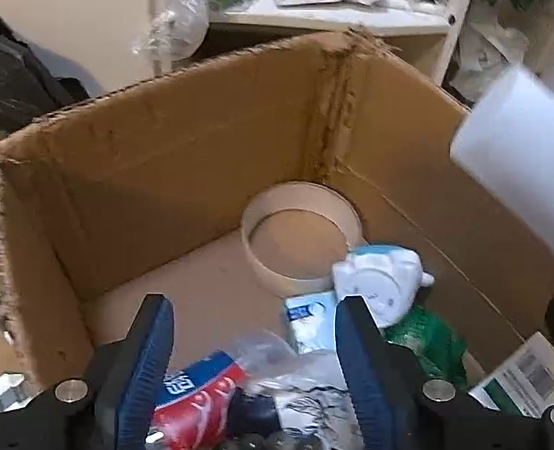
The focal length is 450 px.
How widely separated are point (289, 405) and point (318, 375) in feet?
0.058

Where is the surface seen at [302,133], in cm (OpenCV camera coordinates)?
(1.7, -6.1, 29.6)

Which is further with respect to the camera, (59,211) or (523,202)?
(59,211)

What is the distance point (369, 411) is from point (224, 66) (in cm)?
18.2

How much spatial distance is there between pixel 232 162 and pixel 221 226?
57mm

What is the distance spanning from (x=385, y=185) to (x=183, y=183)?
0.133 metres

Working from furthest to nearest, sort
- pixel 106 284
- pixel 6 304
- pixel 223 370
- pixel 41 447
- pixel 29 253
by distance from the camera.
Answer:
pixel 106 284 > pixel 223 370 > pixel 29 253 > pixel 6 304 > pixel 41 447

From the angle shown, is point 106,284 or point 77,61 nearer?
point 106,284

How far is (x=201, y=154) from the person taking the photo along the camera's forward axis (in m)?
0.250

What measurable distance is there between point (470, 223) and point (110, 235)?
0.213 metres

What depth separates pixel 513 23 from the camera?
0.829 meters

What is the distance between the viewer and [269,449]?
17.4 centimetres

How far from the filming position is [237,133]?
257 millimetres

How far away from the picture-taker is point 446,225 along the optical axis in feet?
0.863

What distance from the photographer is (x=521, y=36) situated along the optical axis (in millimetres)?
832

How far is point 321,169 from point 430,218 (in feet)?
0.313

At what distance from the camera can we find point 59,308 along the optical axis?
19.3cm

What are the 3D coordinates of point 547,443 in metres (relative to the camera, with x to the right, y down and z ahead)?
(0.050, 0.040, 0.063)

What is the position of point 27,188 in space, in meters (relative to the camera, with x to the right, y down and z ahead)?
(-0.117, -0.016, 0.185)

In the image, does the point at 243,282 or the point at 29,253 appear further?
the point at 243,282

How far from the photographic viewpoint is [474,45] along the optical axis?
835 mm

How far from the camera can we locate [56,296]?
0.198 m

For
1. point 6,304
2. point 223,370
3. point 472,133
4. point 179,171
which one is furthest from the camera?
point 179,171
